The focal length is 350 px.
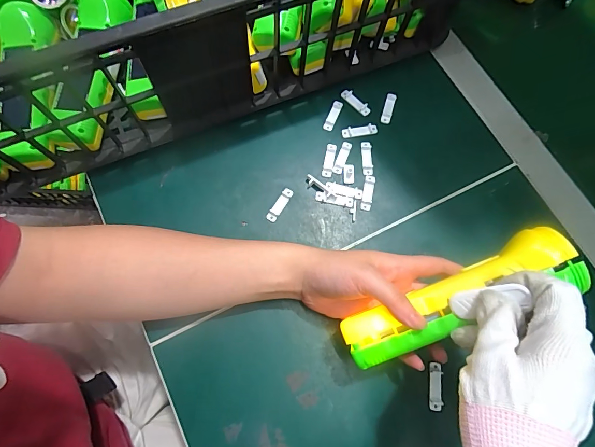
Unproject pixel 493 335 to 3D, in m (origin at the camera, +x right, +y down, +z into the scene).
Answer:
(0.111, 0.063, 0.204)

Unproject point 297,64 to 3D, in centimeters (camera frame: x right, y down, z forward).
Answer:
(-0.1, -16.2, 36.0)

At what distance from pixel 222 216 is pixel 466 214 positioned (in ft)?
0.790

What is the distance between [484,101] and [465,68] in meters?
0.049

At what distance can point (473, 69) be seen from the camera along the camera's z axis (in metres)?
0.417

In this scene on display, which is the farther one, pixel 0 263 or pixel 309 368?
pixel 309 368

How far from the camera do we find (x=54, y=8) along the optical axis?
335 mm

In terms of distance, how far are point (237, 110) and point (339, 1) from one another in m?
0.138

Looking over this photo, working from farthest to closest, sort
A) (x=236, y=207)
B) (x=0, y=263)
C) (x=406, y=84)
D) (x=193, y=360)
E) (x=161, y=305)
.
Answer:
(x=406, y=84), (x=236, y=207), (x=193, y=360), (x=161, y=305), (x=0, y=263)

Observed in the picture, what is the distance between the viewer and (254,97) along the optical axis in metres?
0.365

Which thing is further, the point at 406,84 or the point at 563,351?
the point at 406,84

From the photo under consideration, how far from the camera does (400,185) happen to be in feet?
1.179

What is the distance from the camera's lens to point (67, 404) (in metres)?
0.255

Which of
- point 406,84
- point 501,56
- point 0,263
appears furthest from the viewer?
point 501,56

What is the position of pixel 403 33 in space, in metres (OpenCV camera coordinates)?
(0.114, -0.205, 0.385)

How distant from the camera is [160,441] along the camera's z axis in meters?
0.394

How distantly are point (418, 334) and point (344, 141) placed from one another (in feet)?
0.667

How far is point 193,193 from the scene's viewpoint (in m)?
0.342

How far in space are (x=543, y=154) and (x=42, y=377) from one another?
0.496m

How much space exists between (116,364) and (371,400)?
29.2 cm

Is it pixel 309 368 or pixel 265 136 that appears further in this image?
pixel 265 136

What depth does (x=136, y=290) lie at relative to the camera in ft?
0.863

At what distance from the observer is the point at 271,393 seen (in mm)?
296
